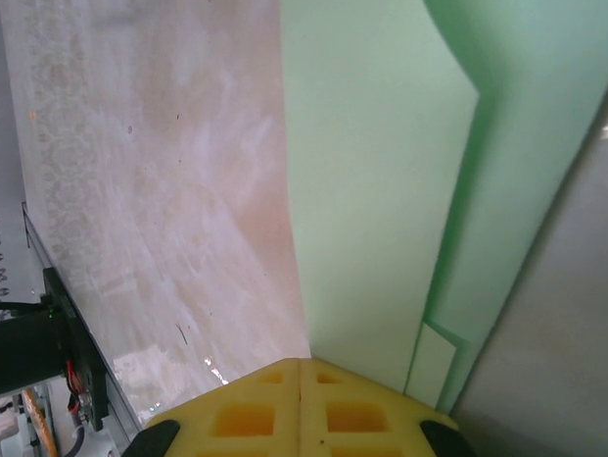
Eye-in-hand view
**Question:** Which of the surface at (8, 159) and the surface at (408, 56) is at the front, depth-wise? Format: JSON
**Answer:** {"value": "surface at (408, 56)"}

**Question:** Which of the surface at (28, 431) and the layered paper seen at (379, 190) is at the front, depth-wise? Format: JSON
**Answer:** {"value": "layered paper seen at (379, 190)"}

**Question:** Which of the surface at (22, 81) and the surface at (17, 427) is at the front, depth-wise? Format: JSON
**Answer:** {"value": "surface at (22, 81)"}

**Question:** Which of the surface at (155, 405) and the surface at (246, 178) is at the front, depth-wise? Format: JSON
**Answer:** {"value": "surface at (246, 178)"}

